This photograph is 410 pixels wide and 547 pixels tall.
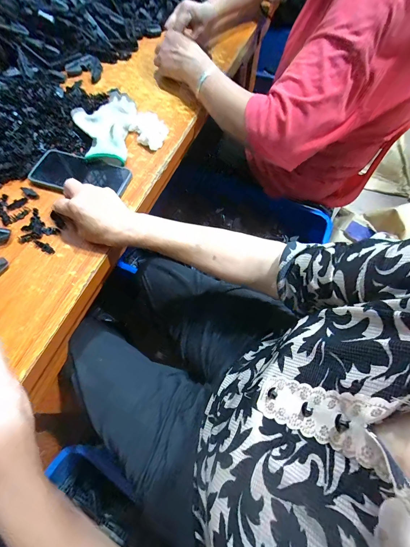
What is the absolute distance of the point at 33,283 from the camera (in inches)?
15.45

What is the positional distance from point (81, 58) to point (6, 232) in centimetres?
47.8

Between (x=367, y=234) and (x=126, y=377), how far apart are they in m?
0.856

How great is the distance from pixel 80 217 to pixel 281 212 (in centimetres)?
64.8

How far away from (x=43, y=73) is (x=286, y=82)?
1.764 feet

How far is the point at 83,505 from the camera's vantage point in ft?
1.950

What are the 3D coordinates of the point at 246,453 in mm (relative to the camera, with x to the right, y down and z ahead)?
(35, 154, 232)

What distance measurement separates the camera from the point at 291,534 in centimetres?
17.7

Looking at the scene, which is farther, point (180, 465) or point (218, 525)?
point (180, 465)

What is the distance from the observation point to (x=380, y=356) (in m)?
0.203

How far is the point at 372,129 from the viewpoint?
0.587 meters

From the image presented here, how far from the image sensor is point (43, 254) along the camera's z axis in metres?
0.412

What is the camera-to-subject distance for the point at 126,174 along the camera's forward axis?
485mm

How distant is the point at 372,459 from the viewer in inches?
6.42

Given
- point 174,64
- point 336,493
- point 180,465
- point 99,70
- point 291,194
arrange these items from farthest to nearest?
point 291,194 → point 99,70 → point 174,64 → point 180,465 → point 336,493

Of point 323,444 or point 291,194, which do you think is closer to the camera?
point 323,444

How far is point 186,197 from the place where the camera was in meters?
0.937

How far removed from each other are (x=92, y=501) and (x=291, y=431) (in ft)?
2.013

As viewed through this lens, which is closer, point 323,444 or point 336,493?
point 336,493

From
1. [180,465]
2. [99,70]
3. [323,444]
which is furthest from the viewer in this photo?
[99,70]

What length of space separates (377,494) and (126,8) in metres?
1.009

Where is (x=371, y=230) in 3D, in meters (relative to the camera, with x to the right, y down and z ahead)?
(0.543, -0.141, 0.888)

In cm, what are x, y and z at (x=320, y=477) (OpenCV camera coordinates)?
(8.0, 14.0, 18.7)
